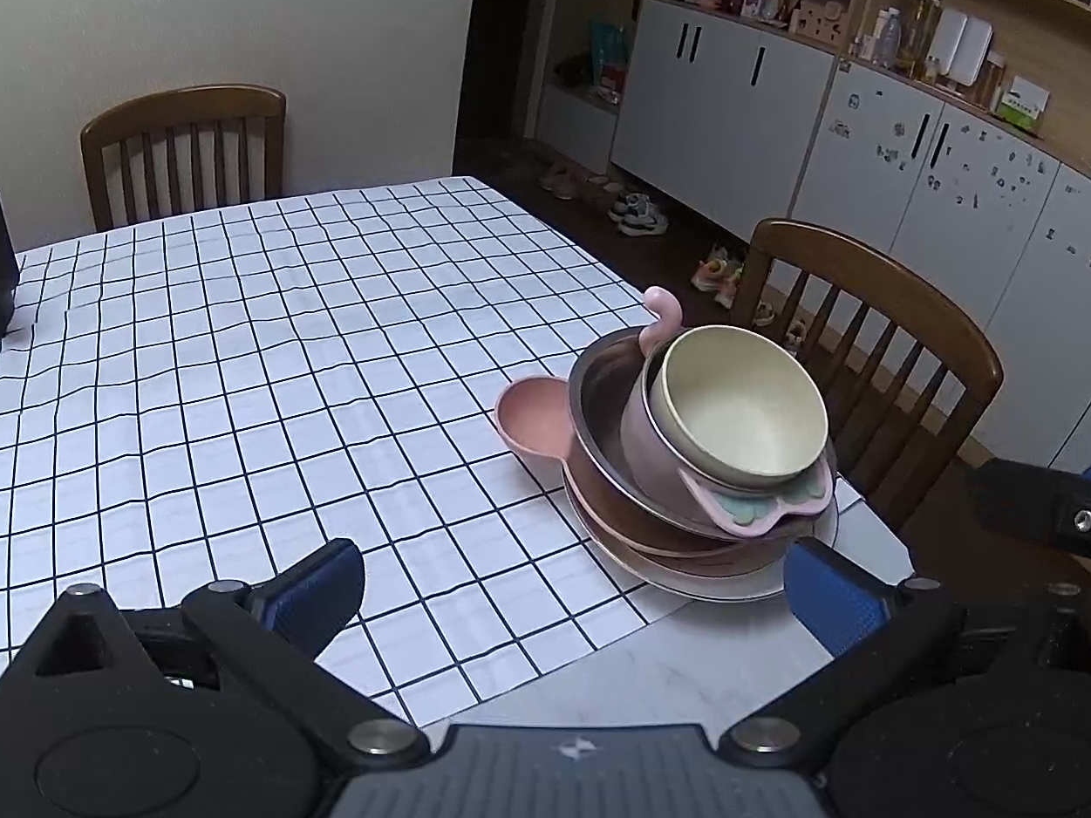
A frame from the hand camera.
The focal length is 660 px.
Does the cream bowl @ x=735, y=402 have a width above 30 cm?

no

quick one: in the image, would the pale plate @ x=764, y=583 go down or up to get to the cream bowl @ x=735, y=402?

up

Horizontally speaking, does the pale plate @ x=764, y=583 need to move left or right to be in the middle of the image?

left

